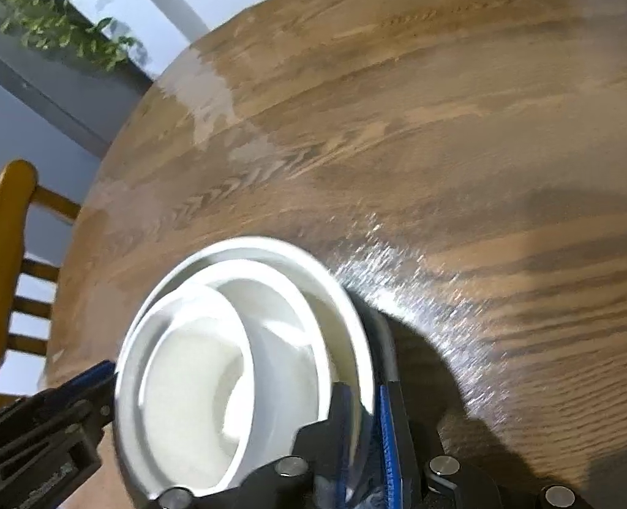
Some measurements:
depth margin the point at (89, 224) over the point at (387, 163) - 20 cm
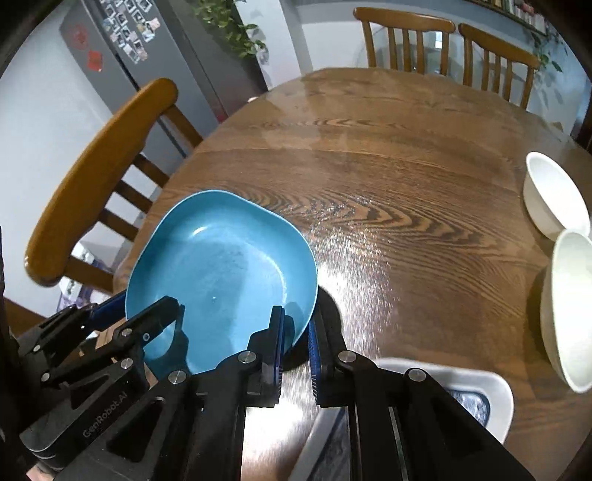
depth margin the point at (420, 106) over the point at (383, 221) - 8 cm
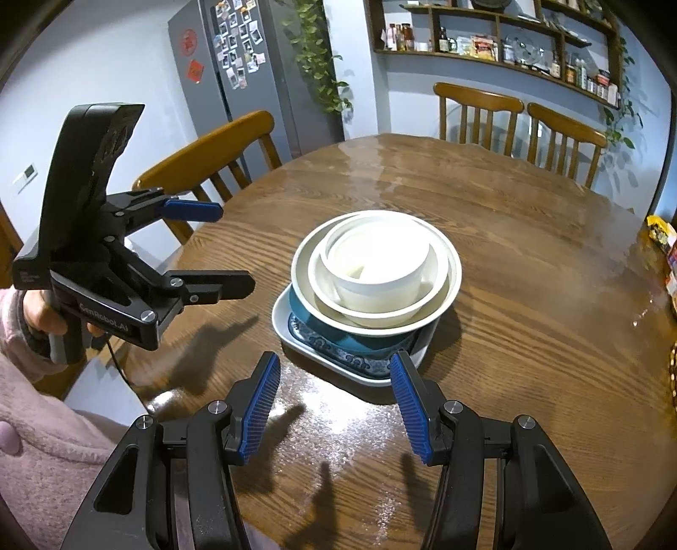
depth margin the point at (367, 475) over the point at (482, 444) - 10 cm
